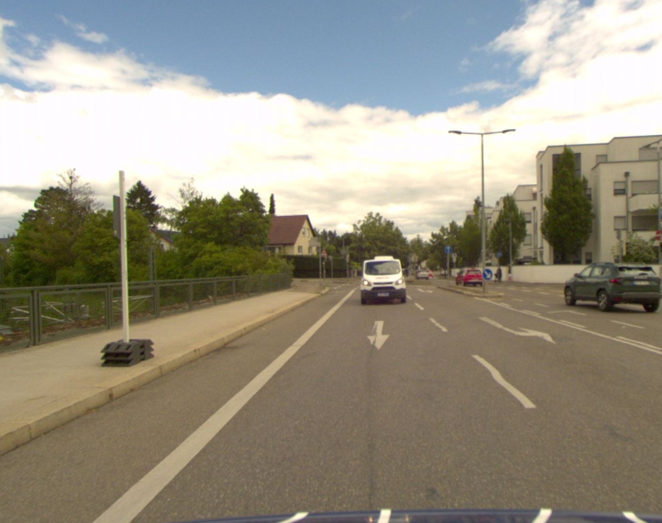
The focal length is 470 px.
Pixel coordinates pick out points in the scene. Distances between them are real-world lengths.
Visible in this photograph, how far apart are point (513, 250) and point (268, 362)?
50020mm

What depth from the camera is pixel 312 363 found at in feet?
28.5

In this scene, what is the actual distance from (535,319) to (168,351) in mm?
10079

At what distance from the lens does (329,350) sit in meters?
9.89

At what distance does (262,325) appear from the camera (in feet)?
46.2

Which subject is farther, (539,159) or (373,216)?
(373,216)

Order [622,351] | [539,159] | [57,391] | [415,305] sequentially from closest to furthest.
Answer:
[57,391] < [622,351] < [415,305] < [539,159]

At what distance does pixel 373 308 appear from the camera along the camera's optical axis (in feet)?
62.9

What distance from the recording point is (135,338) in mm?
11414

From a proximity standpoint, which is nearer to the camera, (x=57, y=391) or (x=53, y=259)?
(x=57, y=391)

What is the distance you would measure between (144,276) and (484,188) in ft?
127

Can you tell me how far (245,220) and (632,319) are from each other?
34.5 metres

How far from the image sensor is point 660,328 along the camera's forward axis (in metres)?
11.5

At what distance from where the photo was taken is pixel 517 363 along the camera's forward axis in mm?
7706

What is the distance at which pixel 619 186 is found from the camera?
36347 mm

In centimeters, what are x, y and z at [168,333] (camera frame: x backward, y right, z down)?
(-1216, -390, 178)

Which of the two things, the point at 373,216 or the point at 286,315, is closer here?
the point at 286,315

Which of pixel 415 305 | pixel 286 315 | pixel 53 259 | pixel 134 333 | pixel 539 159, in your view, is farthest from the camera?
pixel 53 259

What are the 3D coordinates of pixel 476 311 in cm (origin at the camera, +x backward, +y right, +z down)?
(-1638, 525, 178)

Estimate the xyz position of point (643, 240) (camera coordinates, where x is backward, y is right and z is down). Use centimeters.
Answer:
(-3222, 2296, -155)

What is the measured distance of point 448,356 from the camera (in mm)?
8566

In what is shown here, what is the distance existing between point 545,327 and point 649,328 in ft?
9.17

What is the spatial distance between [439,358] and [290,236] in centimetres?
6294
